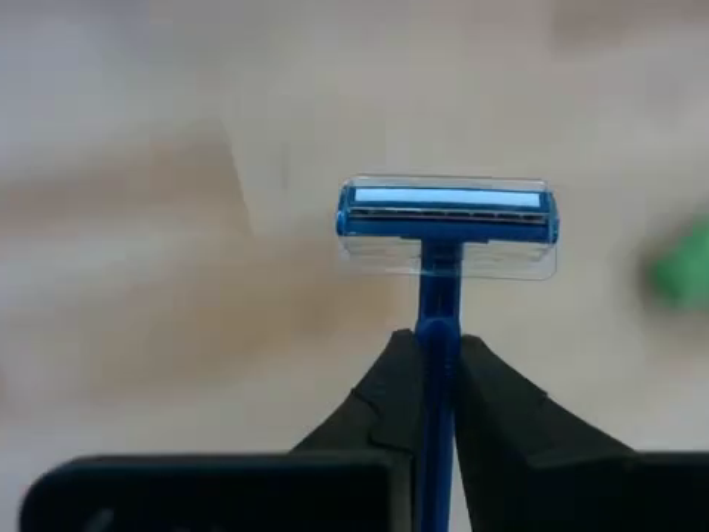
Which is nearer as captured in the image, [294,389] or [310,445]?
[310,445]

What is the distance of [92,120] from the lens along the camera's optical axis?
16.1cm

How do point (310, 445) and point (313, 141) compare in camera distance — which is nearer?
point (310, 445)

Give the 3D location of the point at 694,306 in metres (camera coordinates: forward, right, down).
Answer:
(0.184, 0.139, 0.017)

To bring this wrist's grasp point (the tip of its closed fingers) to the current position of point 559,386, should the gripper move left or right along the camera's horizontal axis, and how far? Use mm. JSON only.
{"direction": "right", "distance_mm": 62}

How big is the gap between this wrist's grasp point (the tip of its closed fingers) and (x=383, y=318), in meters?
0.065

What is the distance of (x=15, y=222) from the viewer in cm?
16.1

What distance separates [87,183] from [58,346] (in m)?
0.055

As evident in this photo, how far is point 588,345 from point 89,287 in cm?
18.2

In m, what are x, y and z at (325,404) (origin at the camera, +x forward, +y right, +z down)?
(0.173, -0.010, 0.050)

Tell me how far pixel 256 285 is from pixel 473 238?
10.0 centimetres

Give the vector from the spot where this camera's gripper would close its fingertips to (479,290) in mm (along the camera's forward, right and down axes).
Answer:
(67, 28, -11)

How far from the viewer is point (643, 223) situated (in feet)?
0.590

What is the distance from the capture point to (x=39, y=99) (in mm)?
160

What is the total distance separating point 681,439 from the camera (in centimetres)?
18.7

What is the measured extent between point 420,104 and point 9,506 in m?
0.195

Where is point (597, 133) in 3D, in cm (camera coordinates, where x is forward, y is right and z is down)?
(17.6, 9.3, -5.1)

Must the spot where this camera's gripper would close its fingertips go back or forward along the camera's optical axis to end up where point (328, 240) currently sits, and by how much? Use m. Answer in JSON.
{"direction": "forward", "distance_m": 0.062}

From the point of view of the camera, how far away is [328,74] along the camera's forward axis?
167 millimetres

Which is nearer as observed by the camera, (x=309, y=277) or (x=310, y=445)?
(x=310, y=445)

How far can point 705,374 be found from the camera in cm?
18.6

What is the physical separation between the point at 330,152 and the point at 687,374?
0.169 m

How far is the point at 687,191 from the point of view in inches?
7.12

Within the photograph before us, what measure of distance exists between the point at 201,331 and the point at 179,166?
0.185 feet

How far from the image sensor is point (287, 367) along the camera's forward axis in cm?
17.1
